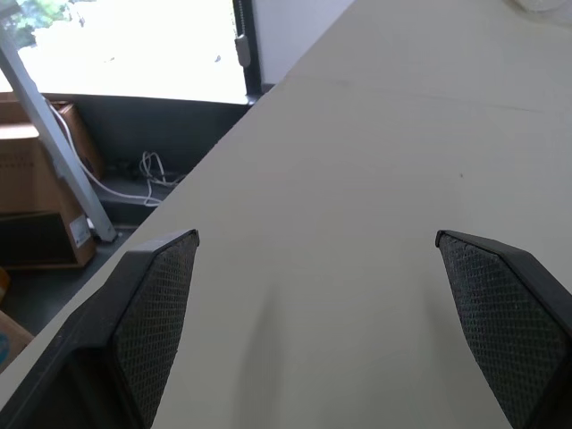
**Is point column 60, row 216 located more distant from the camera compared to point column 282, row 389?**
yes

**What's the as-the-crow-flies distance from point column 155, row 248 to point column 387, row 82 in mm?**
301

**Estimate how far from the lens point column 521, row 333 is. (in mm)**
67

